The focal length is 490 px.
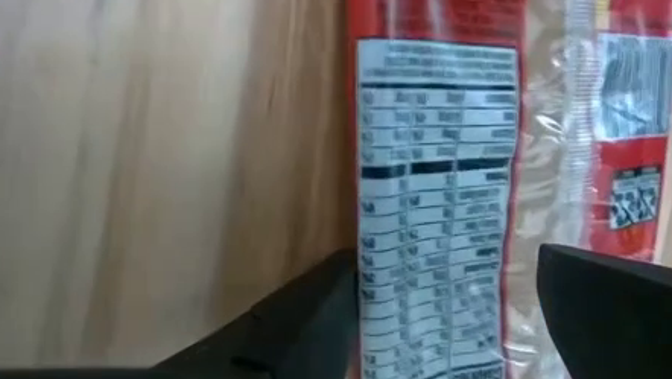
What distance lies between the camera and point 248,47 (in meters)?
0.10

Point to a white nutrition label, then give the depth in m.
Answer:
[431,195], 0.104 m

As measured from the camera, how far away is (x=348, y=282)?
0.317 ft

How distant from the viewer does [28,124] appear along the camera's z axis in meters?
0.09

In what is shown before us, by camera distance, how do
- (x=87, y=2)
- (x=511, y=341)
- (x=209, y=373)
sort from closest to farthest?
(x=209, y=373), (x=87, y=2), (x=511, y=341)

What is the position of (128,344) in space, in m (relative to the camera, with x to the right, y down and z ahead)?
(-0.036, 0.028, 0.092)

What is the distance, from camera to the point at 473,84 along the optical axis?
104mm

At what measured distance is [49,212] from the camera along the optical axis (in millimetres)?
86

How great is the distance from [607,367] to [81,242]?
88mm

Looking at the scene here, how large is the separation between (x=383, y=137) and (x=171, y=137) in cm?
4.0

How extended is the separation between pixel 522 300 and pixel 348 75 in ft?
0.23

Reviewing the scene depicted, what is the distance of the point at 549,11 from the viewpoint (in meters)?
0.11

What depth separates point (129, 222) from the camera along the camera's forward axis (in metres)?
0.09

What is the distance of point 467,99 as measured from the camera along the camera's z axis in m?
0.10

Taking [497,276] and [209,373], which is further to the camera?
[497,276]

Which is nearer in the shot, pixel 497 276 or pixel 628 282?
pixel 628 282

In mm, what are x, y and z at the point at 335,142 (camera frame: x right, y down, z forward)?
(0, -10, 108)

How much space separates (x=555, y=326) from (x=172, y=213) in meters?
0.07
